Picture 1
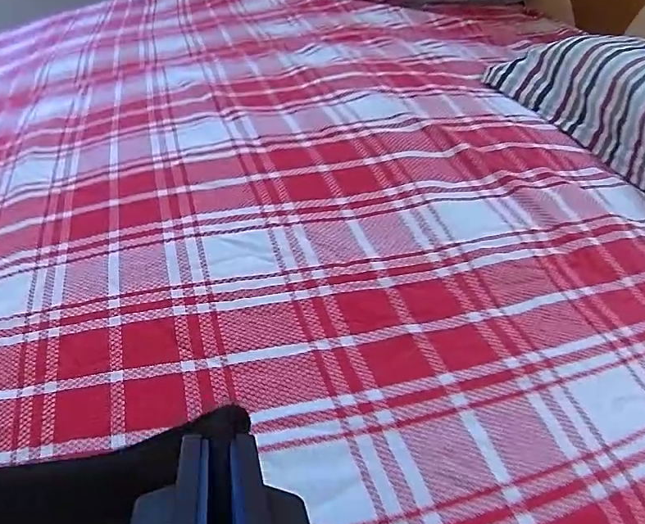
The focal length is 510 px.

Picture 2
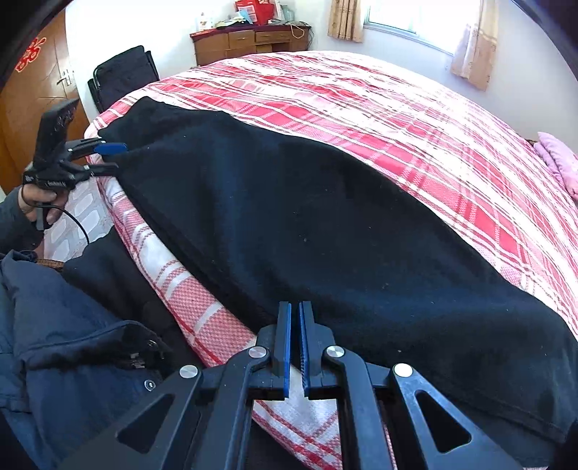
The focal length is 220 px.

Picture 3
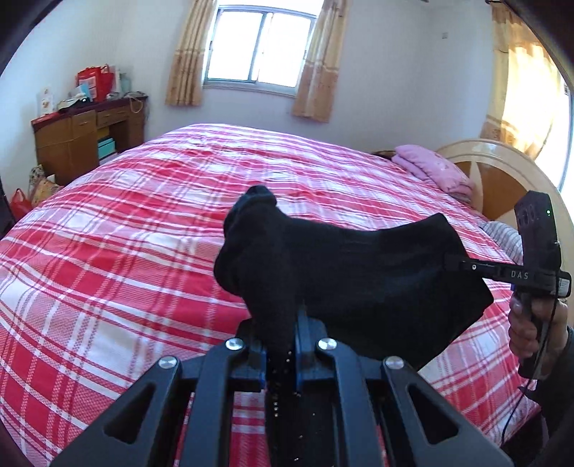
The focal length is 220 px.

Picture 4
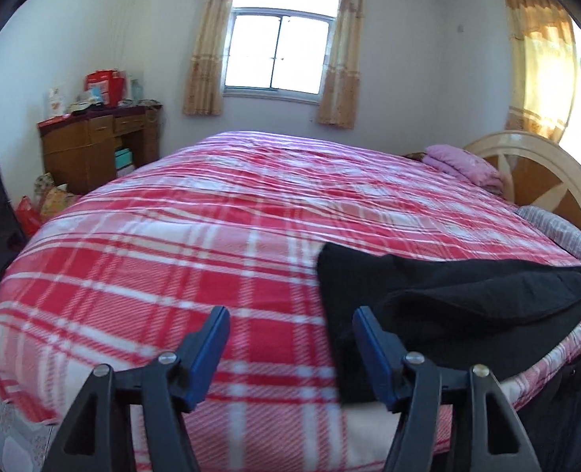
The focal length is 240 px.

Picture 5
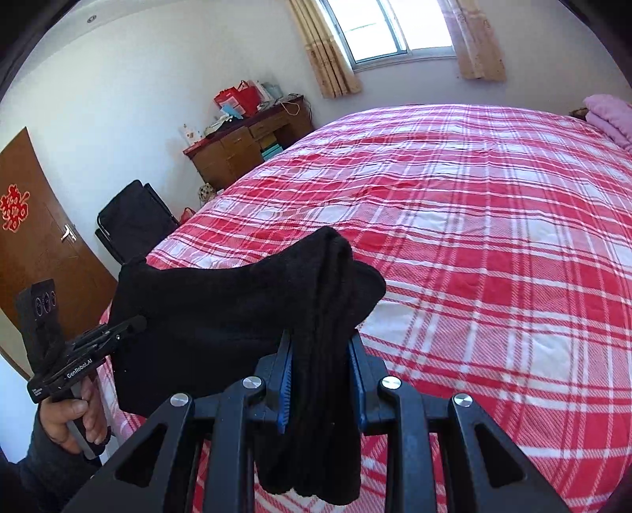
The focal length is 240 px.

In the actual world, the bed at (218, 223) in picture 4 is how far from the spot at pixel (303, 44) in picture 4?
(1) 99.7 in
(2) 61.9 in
(1)
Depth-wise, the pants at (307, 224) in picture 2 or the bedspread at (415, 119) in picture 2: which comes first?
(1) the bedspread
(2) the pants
(2)
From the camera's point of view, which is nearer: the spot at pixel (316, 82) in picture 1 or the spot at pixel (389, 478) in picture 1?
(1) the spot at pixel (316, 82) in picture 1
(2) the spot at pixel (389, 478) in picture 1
(2)
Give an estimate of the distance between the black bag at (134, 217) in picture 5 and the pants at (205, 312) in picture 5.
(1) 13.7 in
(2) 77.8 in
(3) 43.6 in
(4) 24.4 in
(2)
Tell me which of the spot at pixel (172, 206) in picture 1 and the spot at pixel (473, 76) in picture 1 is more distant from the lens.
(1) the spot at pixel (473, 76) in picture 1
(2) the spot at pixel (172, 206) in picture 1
(1)
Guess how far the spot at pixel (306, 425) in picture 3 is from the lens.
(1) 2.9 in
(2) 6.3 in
(1)
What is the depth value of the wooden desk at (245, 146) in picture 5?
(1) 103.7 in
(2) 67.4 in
(2)
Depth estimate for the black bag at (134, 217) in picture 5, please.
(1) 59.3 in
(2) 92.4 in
(1)
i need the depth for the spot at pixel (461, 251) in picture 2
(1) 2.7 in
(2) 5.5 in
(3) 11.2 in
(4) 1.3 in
(2)
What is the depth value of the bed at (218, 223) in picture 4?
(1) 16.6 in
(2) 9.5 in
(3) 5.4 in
(2)
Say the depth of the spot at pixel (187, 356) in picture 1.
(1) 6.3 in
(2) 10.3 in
(2)
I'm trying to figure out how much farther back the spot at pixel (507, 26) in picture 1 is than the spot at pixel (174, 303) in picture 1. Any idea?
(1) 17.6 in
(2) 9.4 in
(1)
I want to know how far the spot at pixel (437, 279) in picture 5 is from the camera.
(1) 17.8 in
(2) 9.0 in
(2)
